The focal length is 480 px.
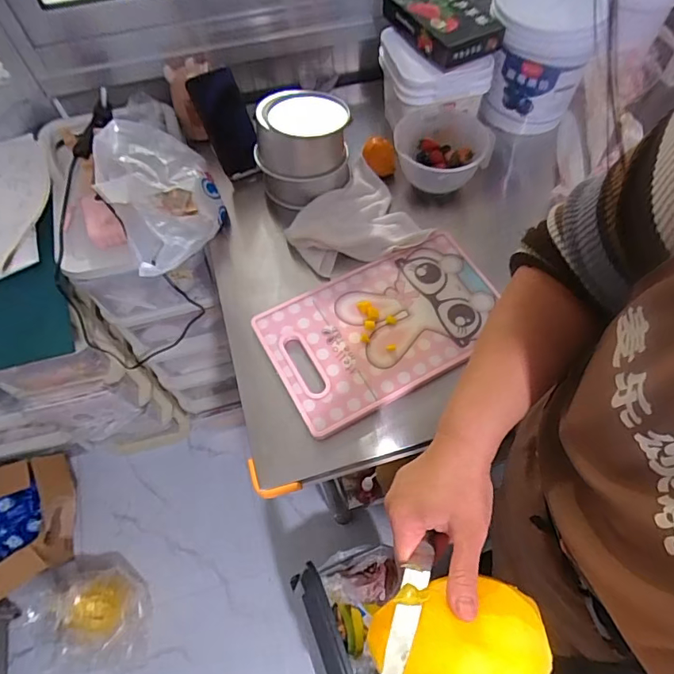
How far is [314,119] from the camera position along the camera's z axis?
81.2 cm

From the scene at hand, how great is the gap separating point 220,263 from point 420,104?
427 mm

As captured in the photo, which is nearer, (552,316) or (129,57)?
(552,316)

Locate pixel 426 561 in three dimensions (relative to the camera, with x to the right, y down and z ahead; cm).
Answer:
(7.2, 17.9, 36.3)

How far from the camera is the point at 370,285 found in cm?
75.5

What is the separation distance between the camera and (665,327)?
0.862 feet

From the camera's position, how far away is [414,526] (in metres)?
0.355

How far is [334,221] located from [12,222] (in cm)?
54.9

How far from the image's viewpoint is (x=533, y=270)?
403 millimetres

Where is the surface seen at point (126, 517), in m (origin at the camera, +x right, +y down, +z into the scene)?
(-0.570, 0.497, 1.320)

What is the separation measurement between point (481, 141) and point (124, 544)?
4.230ft

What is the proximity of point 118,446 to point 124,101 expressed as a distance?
0.896 metres

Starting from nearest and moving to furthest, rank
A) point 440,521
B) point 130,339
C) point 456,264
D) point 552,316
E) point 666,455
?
point 666,455, point 440,521, point 552,316, point 456,264, point 130,339

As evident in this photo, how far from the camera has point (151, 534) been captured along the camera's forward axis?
1.300m

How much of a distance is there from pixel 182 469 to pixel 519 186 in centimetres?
113.5

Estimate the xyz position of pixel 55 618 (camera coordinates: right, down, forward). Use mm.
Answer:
(-622, 631, 1071)

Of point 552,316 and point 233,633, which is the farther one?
point 233,633

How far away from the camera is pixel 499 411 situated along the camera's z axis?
1.233 ft

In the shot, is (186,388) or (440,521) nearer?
(440,521)

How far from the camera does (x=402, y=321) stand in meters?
0.719

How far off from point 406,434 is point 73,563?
1095mm

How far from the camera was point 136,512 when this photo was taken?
1.329 metres

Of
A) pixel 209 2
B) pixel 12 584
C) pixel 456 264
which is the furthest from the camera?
pixel 12 584
